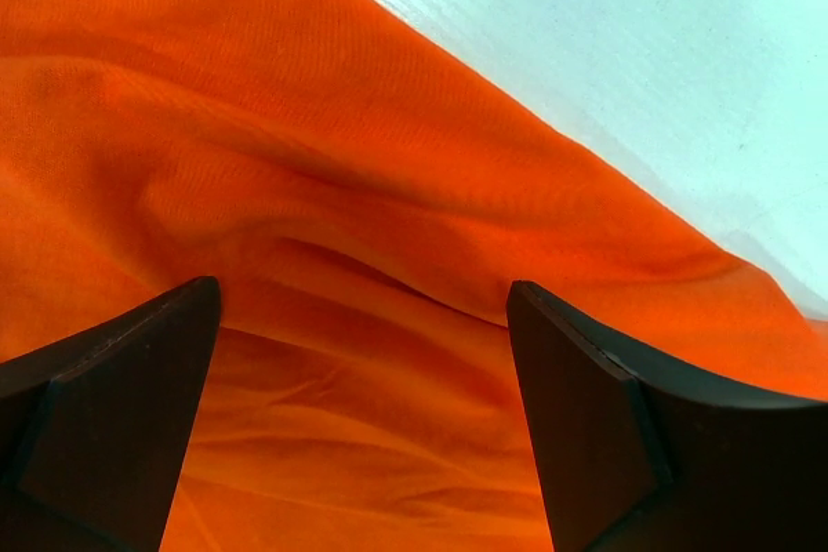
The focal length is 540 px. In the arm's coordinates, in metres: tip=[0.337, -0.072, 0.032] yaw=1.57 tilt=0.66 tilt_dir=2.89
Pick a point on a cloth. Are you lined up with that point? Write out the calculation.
Cloth: at (290, 138)
Spot straight below the gripper: (353, 271)
Offset right in the picture ≈ -0.017 m
Offset up in the picture ≈ 0.041 m
Picture right, in the arm's axes = (cos(yaw), sin(yaw)) = (cos(1.57), sin(1.57)) = (0.001, 1.000)
Picture up, in the arm's axes = (-sin(yaw), cos(yaw)) = (-1.000, 0.001)
Move = offset right · picture right + offset up · picture up = -0.017 · (0.001, 1.000) + 0.041 · (-1.000, 0.001) = (-0.041, -0.017) m
New position = tip + move = (0.337, -0.072) + (-0.041, -0.017) = (0.296, -0.089) m
Distance to move = √((-0.041)² + (-0.017)²) = 0.044 m
Lined up (within 0.02 m)? 0.044 ≥ 0.02, so no
